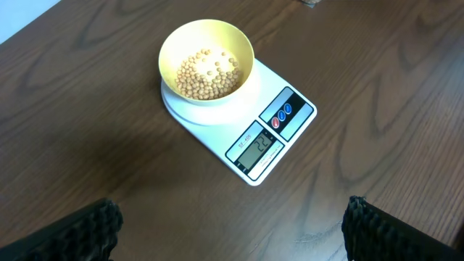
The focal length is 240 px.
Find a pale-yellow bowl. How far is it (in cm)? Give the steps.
Location: (205, 33)
Edges: (159, 62), (253, 62)
Span in the image = 253 - 159 = 94 px
True span ~ 11.9 cm
Depth = focal length * true span / span in the image = 240 * 11.9 / 94 = 30.4 cm
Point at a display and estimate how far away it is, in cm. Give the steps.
Location: (255, 151)
Edges: (242, 165), (267, 137)
Span in the image = sqrt((267 - 242)**2 + (165 - 137)**2) = 38 px
True span ~ 5.3 cm
Depth = focal length * true span / span in the image = 240 * 5.3 / 38 = 33.5 cm
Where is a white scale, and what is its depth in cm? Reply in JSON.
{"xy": [249, 129], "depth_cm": 32.9}
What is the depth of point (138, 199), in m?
0.317
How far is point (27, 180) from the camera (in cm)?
32.3
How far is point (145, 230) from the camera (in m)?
0.305
